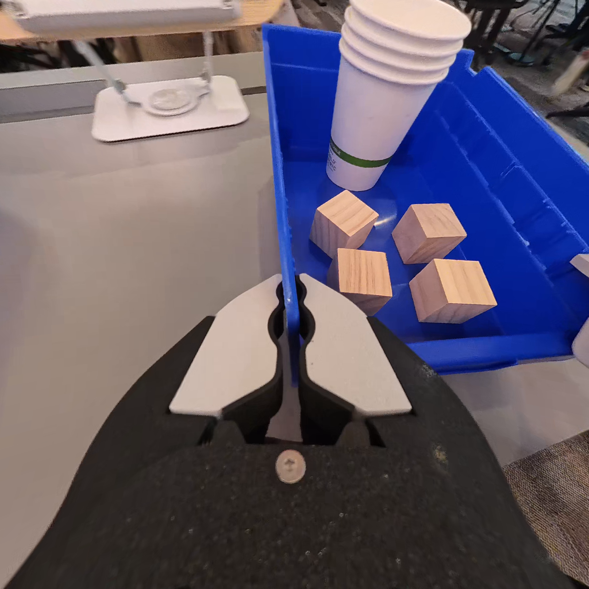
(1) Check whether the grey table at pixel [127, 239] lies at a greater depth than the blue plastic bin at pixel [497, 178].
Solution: yep
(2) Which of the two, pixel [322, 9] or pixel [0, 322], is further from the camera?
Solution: pixel [322, 9]
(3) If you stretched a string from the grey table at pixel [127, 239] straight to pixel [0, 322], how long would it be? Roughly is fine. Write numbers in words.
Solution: thirteen centimetres
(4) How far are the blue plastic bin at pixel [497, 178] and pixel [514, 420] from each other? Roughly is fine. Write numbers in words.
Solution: twenty centimetres
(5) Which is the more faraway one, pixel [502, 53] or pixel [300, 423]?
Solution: pixel [502, 53]
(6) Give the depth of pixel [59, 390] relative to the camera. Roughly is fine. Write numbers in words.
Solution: nineteen centimetres
